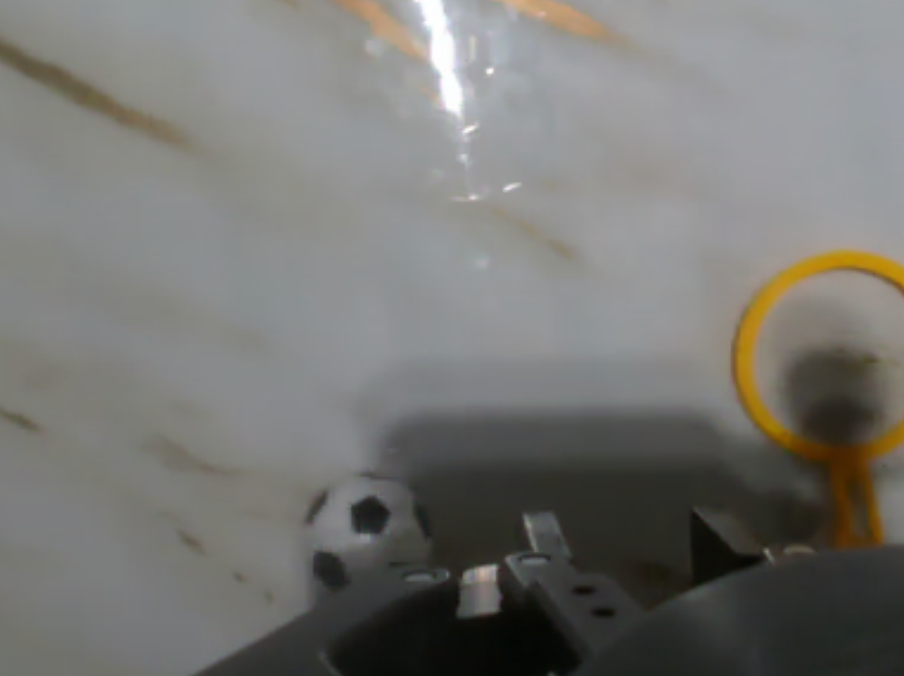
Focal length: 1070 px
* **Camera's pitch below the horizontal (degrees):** 84
